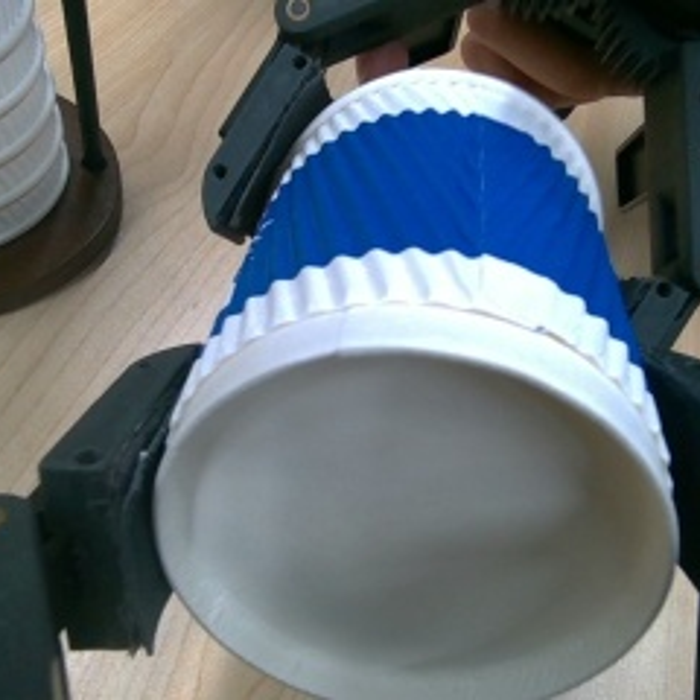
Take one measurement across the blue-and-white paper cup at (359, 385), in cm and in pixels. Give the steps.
Real size ~ 4.9 cm
Opposite edges: (188, 385), (643, 385)
Size in the image = 643 - 188 = 455 px
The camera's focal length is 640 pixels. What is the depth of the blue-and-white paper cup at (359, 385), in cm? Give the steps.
Distance = focal length * real size / size in the image = 640 * 4.9 / 455 = 6.9 cm
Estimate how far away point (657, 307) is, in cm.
12.2
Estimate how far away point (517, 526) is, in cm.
6.8
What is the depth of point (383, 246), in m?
0.07
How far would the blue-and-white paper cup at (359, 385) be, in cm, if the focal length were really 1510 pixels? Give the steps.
Distance = focal length * real size / size in the image = 1510 * 4.9 / 455 = 16.3 cm
